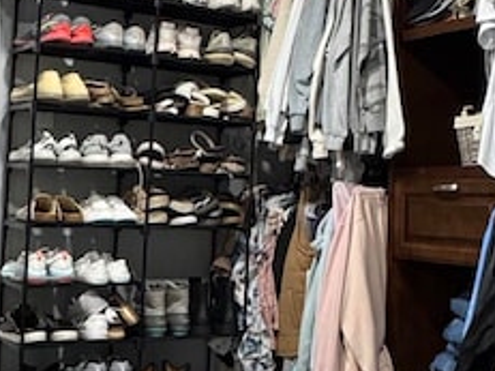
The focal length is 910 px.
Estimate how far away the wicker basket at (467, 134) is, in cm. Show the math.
Endpoints: (468, 107), (463, 167)
True size ≈ 21.8 cm
Size in the image = sqrt((468 - 463)^2 + (167 - 107)^2) = 60 px
Distance = focal length * true size / size in the image = 910 * 21.8 / 60 = 330.6 cm
